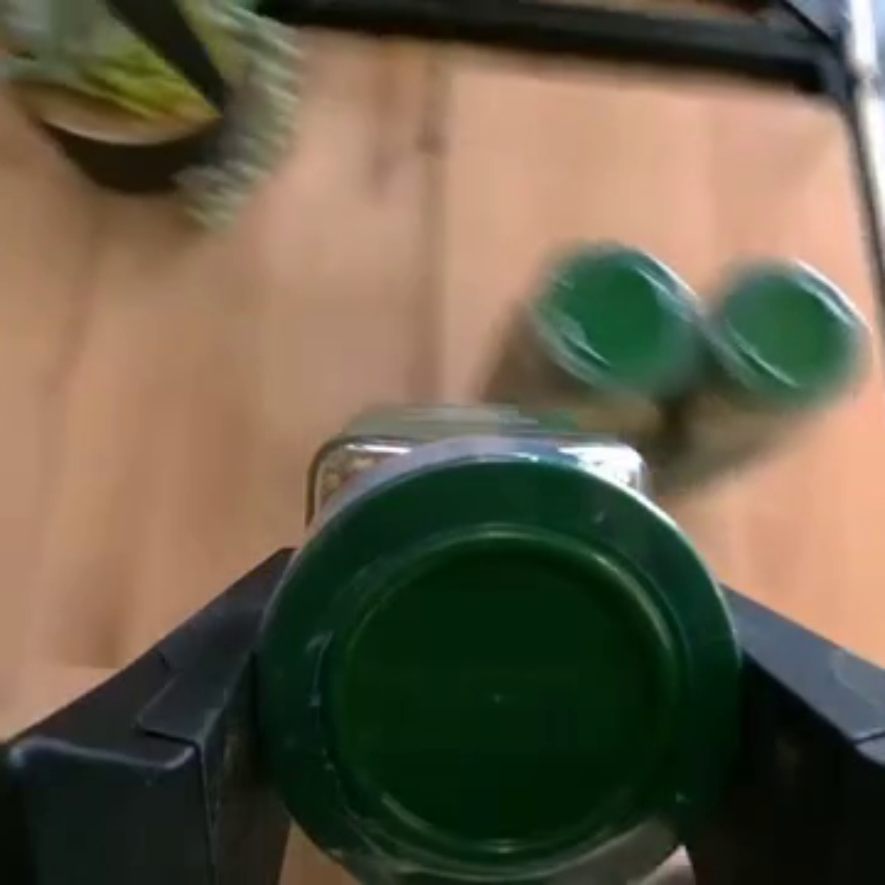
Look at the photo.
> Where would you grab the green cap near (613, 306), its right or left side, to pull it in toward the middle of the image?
left
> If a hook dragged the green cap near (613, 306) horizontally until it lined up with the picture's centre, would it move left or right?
left
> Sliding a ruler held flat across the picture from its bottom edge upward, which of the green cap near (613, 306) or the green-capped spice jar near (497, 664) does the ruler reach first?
the green-capped spice jar
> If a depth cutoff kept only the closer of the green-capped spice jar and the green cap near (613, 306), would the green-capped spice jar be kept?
yes
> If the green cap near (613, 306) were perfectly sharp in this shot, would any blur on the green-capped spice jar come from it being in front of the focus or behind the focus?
in front of the focus
